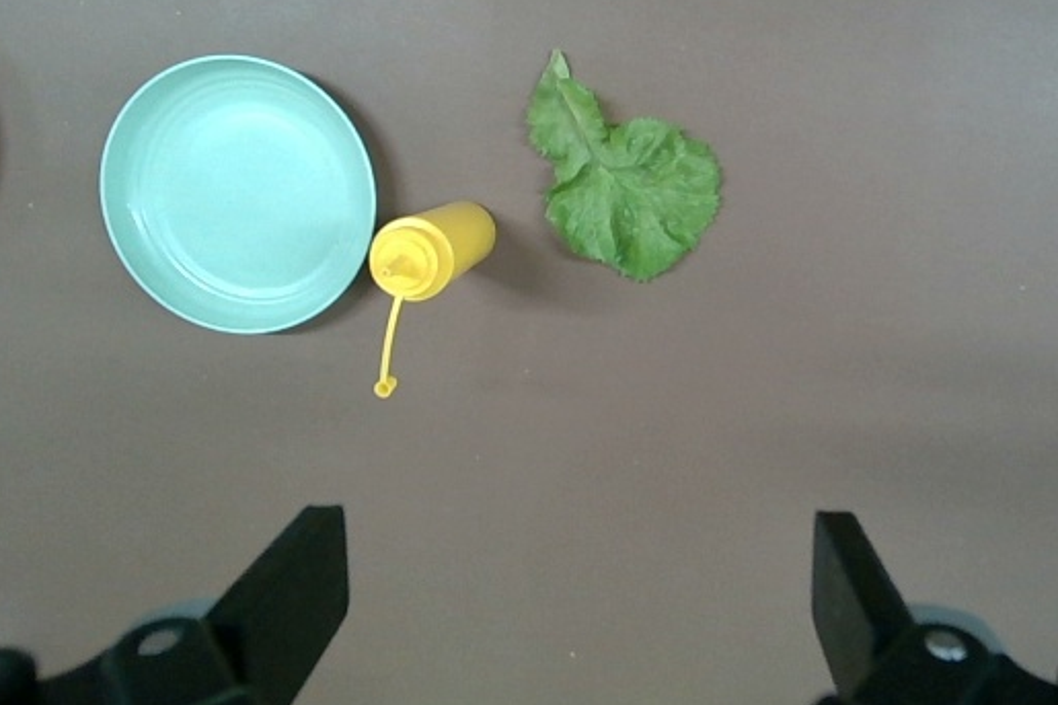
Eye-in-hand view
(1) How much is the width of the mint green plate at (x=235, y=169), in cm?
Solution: 19.7 centimetres
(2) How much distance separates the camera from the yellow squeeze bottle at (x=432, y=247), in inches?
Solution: 17.2 inches
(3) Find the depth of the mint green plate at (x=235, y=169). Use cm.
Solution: 57.7 centimetres
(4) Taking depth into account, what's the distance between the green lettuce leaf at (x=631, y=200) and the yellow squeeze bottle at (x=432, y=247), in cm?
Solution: 17.2 centimetres
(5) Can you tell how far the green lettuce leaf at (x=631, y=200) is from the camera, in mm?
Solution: 567 millimetres
